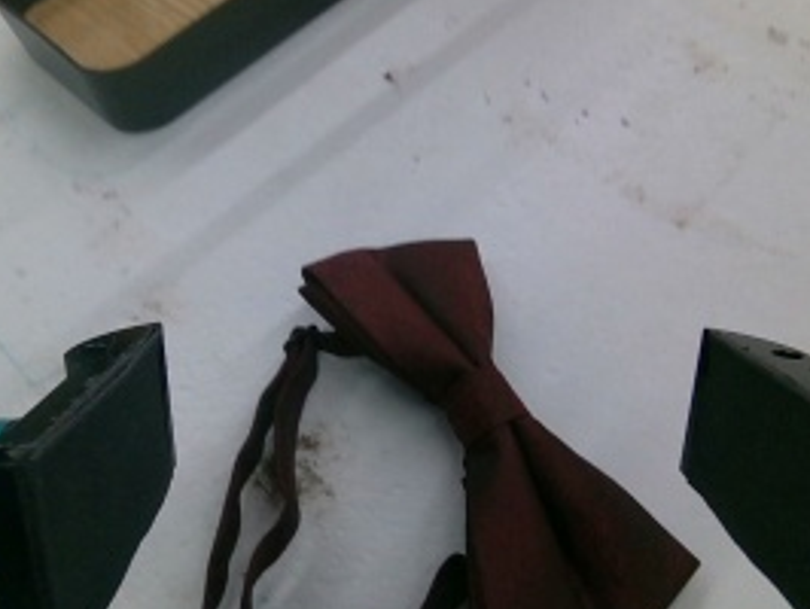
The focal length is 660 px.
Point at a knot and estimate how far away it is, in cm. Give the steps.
Position in the image: (482, 403)
Edge pixels: (448, 419), (507, 387)
Size in the image = √((507 − 448)² + (419 − 387)²) = 67 px
Physical size ≈ 1.7 cm
Depth = focal length × physical size / size in the image = 660 × 1.7 / 67 = 16.7 cm
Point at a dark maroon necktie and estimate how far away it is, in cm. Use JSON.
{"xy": [570, 577], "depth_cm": 14.9}
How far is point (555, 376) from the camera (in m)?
0.191
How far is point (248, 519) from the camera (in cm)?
18.1
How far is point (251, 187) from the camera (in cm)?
23.7
